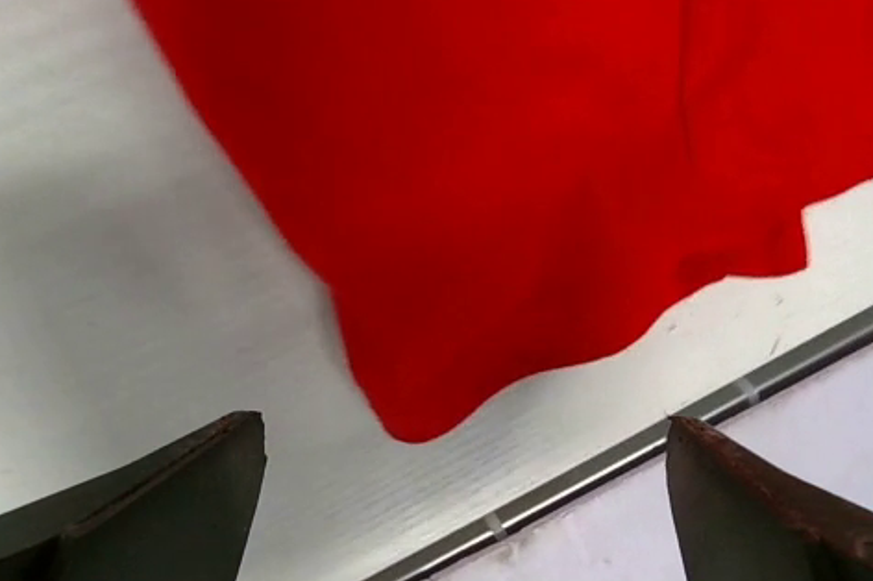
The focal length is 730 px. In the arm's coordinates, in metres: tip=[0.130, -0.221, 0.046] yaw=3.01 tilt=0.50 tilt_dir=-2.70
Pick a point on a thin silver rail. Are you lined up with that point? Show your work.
Thin silver rail: at (513, 519)
Spot straight below the gripper: (413, 355)
Gap right in the image ≈ 0.030 m
Gap up in the image ≈ -0.077 m
Image right, in the arm's axes = (cos(yaw), sin(yaw)) = (cos(3.01), sin(3.01)) = (-0.991, 0.131)
Image up, in the arm's axes = (-sin(yaw), cos(yaw)) = (-0.131, -0.991)
Move = gap right · image right + gap up · image up = 0.030 · (-0.991, 0.131) + (-0.077) · (-0.131, -0.991) = (-0.020, 0.080) m
New position = tip + move = (0.130, -0.221) + (-0.020, 0.080) = (0.110, -0.141) m
Distance to move = √((-0.020)² + 0.080²) = 0.082 m
Lined up (within 0.02 m)? 0.082 ≥ 0.02, so no
